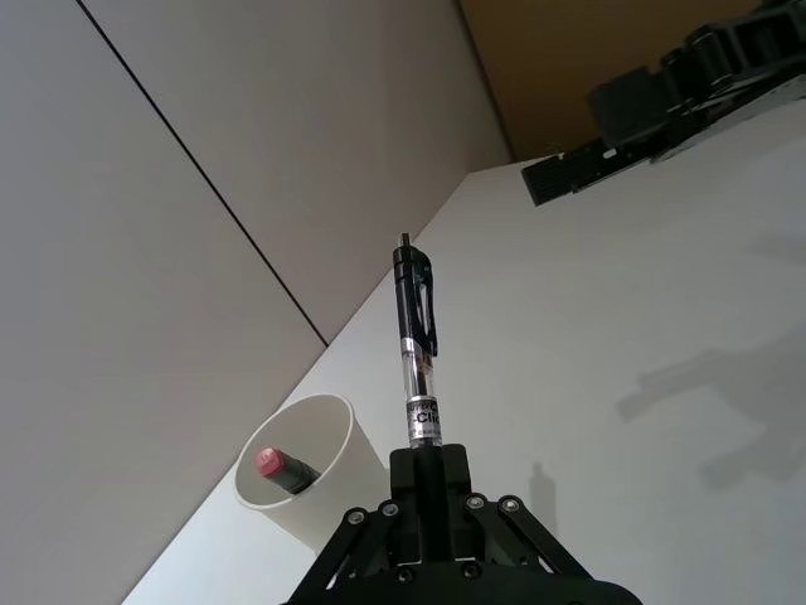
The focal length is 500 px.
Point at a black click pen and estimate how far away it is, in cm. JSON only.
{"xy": [412, 265], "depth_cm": 19.8}
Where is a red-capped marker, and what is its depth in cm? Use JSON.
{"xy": [286, 472], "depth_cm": 25.3}
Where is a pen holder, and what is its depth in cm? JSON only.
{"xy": [317, 429], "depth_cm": 35.0}
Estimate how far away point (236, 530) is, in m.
0.434
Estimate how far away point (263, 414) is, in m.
0.542
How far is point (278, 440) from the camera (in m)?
0.344
